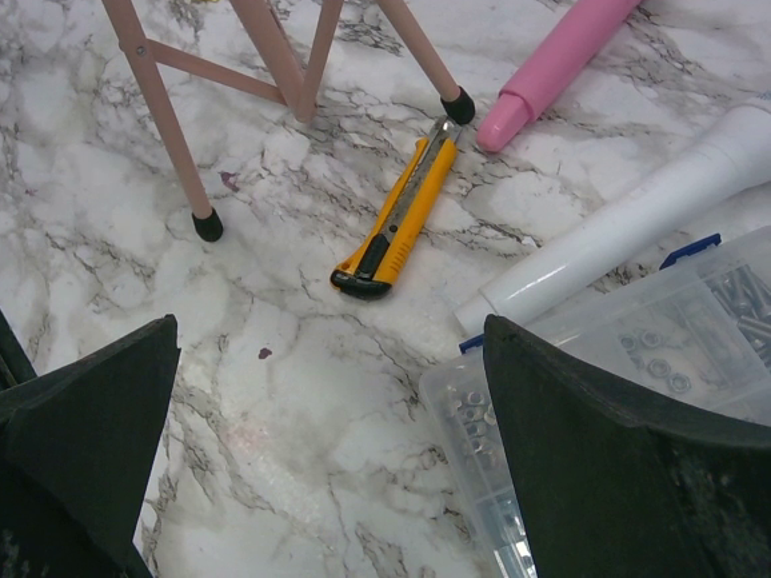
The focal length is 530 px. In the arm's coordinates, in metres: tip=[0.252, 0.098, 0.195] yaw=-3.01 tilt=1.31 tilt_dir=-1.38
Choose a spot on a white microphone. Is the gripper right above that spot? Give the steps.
White microphone: pixel (727, 160)
Spot straight below the gripper: (415, 420)
Gap right in the image ~ 0.186 m
Gap up in the image ~ 0.122 m
Image right, in the arm's axes = (cos(yaw), sin(yaw)) = (cos(-3.01), sin(-3.01)) = (-0.991, -0.131)
Image up, in the arm's axes = (-sin(yaw), cos(yaw)) = (0.131, -0.991)
Move = gap right * image right + gap up * image up = 0.186 * (-0.991, -0.131) + 0.122 * (0.131, -0.991) = (-0.168, -0.145) m
Target = tip + move = (0.252, 0.098) + (-0.168, -0.145) = (0.084, -0.047) m
Distance to move = sqrt((-0.168)**2 + (-0.145)**2) = 0.222 m
Lined up (within 0.02 m)? 0.222 >= 0.02, so no
